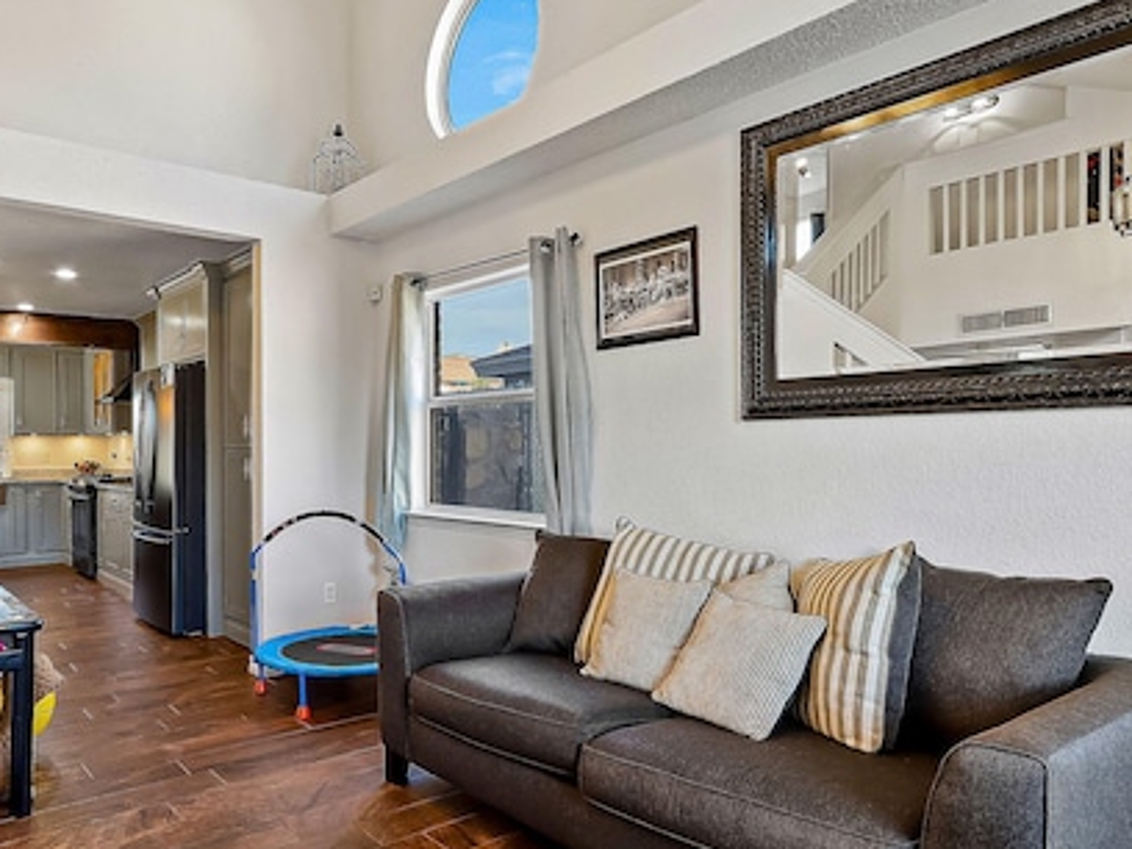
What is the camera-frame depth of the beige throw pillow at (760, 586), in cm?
251.8
